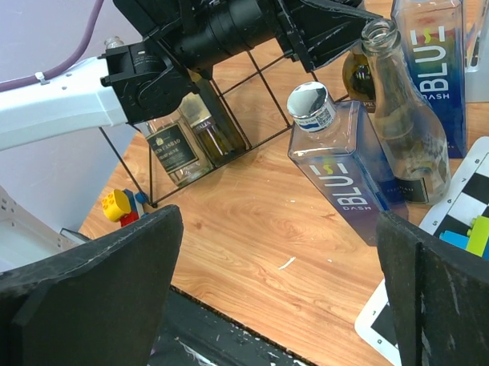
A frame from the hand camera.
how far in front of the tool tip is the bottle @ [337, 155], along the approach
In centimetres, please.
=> 10.4 cm
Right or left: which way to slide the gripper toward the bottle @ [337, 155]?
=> right
